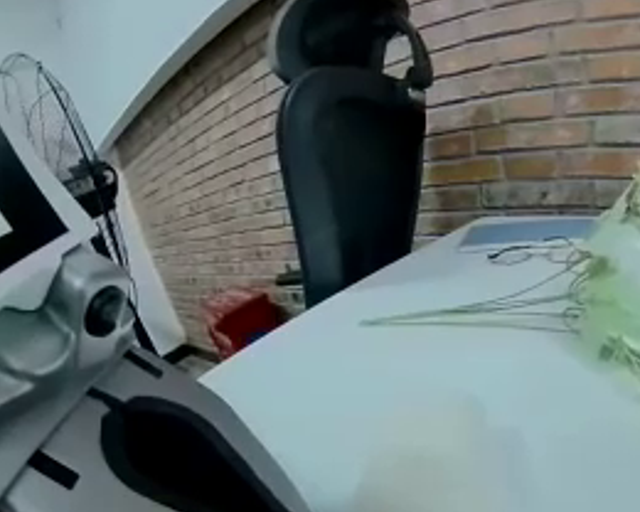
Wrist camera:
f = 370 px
Operator: Checking: how far is the point at column 493, row 481 from my camera right now?
(1) 8.3 centimeters (2) 5.0 centimeters (3) 13.6 centimeters
Robot: 3
Operator: From the camera's point of view, how much farther is the point at column 180, row 163 than the point at column 451, row 183?
(1) 203.3 centimeters (2) 97.9 centimeters (3) 47.2 centimeters
Robot: 2
Operator: Which of these two is further from the camera: the point at column 572, row 180, the point at column 148, row 119?
(1) the point at column 572, row 180 (2) the point at column 148, row 119
Robot: 2
Operator: Any idea how far the point at column 493, row 481 is from the point at column 387, row 62?
(1) 182.7 centimeters (2) 94.2 centimeters
Robot: 2
Operator: hey which is further back, the point at column 176, row 124 or the point at column 387, row 62
(1) the point at column 176, row 124 (2) the point at column 387, row 62
Robot: 1
Operator: Quick check: how far is the point at column 176, row 124 from the point at column 180, row 163?
(1) 17.2 centimeters (2) 4.3 centimeters (3) 2.2 centimeters (4) 8.6 centimeters
Robot: 1
Operator: Between the point at column 451, row 183 and the point at column 148, row 119, what's the distance?
(1) 89.5 centimeters (2) 166.8 centimeters
Robot: 2
